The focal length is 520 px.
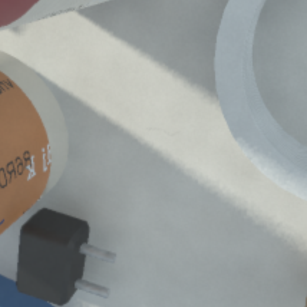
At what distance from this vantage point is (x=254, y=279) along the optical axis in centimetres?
21.3

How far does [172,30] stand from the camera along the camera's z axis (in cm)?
18.5

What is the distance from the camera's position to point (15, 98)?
19.0 cm

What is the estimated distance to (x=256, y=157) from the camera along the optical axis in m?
0.167

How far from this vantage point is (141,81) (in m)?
0.196

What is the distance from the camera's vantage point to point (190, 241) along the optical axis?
0.708 feet

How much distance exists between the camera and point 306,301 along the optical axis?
0.674ft
